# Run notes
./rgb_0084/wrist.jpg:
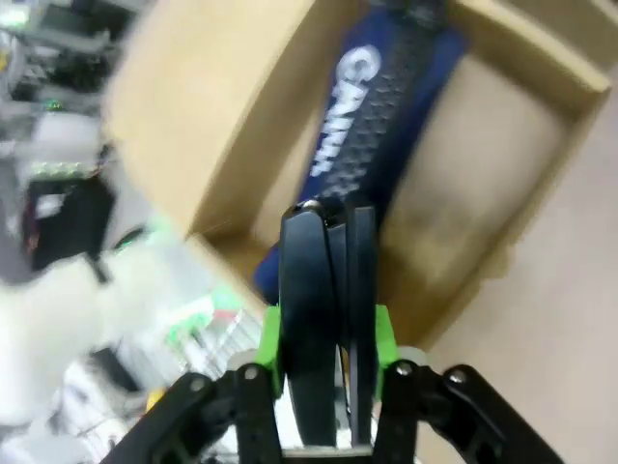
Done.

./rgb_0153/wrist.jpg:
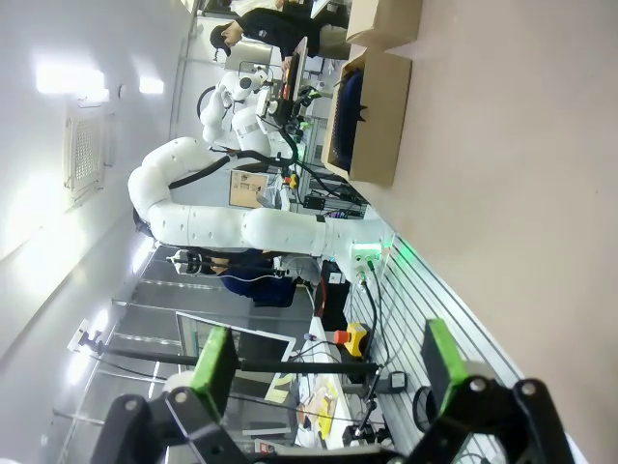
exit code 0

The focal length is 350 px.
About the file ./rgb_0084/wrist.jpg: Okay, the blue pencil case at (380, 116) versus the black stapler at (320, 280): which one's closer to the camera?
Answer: The black stapler
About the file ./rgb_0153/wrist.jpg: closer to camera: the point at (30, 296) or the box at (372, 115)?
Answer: The box at (372, 115)
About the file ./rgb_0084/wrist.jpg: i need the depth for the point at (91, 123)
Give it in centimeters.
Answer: 173.5 cm
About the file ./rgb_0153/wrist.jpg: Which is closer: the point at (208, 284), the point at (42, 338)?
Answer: The point at (42, 338)
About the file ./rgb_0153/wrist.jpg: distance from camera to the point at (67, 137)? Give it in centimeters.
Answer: 205.2 cm
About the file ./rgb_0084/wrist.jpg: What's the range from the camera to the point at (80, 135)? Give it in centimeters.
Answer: 172.6 cm
